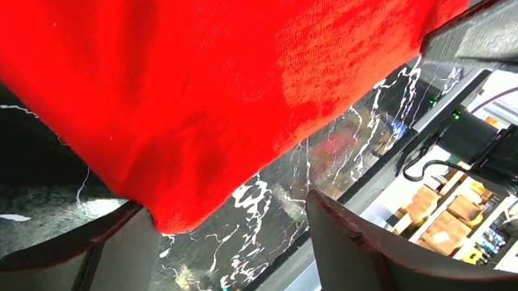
Tell me the sideways offset of the red cloth at pixel x=215, y=47 relative to the end effector. Answer in cm. Tell me briefly. -> Just about 0.5 cm to the left.
how much further does the gripper need to advance to be level with the red cloth at pixel x=215, y=47
Answer in cm. Tell me briefly. -> Looks like 0.8 cm.
